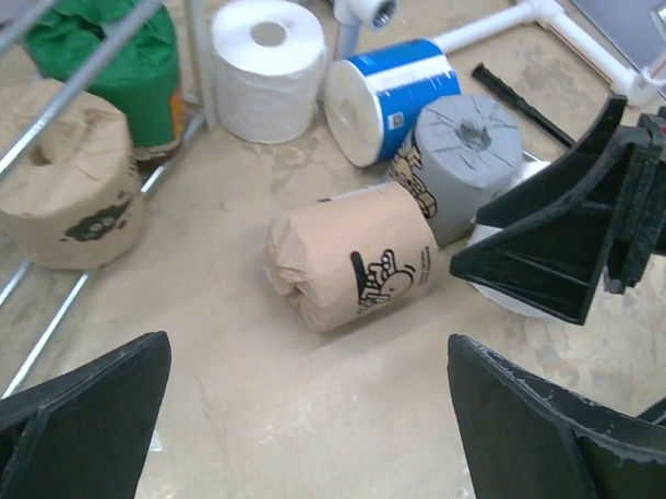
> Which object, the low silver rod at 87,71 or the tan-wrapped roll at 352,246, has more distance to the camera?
the tan-wrapped roll
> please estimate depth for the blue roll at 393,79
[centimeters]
about 44.8 cm
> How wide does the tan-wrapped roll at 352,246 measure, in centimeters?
about 13.9 cm
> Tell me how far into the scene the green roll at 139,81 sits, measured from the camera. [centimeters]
about 36.5 cm
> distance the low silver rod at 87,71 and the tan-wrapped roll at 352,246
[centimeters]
about 21.8 cm
